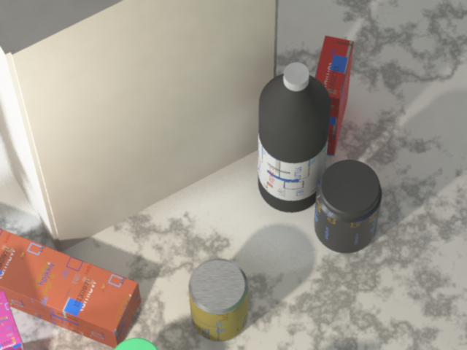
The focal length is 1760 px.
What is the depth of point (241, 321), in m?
2.23
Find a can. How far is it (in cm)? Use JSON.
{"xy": [218, 300], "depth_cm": 216.6}
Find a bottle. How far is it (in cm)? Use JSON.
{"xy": [292, 138], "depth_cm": 213.0}
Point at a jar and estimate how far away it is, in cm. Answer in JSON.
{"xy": [347, 206], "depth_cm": 219.7}
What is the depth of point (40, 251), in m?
2.24
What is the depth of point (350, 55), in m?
2.24
